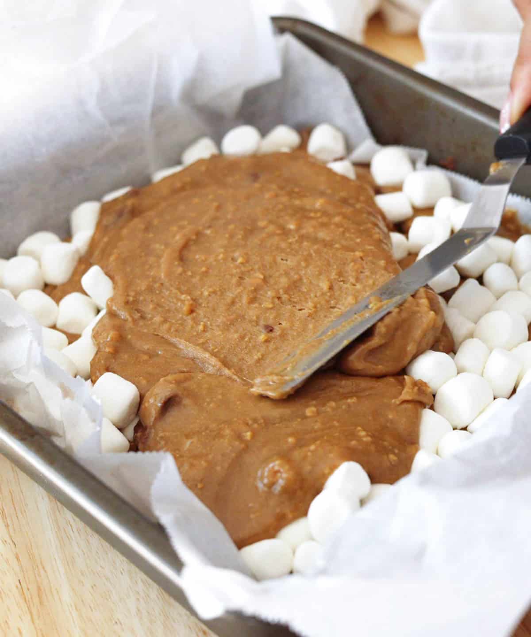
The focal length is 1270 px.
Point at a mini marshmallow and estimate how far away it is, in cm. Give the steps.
Location: (117, 398)
Edges: (104, 373), (128, 422)
Apparent size = sqrt((128 - 104)^2 + (422 - 373)^2) = 55 px
Actual size ≈ 1.4 cm
Distance = focal length * actual size / apparent size = 1270 * 1.4 / 55 = 32.3 cm
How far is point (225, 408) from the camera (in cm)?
31.4
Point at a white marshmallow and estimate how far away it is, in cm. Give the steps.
Location: (463, 399)
Edges: (441, 415), (486, 381)
Apparent size = sqrt((486 - 441)^2 + (415 - 381)^2) = 56 px
Actual size ≈ 1.4 cm
Distance = focal length * actual size / apparent size = 1270 * 1.4 / 56 = 31.8 cm
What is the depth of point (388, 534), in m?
0.27
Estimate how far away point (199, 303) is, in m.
0.34
